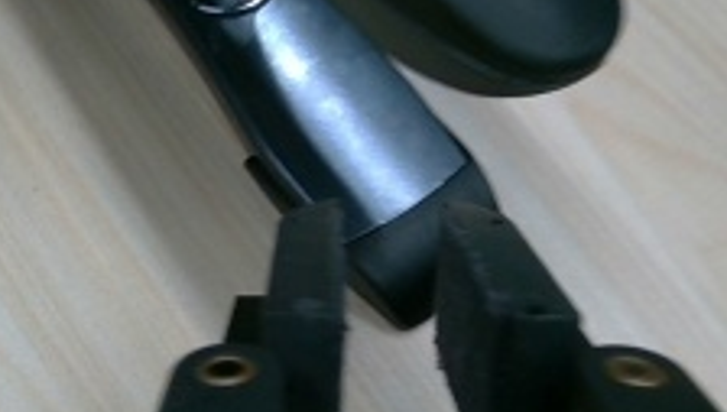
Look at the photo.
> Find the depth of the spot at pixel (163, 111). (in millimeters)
197 millimeters.
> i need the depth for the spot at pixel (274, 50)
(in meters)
0.193 meters.
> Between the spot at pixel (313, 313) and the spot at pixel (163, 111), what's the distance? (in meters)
0.138 meters.
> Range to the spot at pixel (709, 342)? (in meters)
0.198 meters.
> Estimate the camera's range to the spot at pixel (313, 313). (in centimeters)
7.5 centimeters.
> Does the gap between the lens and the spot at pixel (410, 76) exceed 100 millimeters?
Yes.
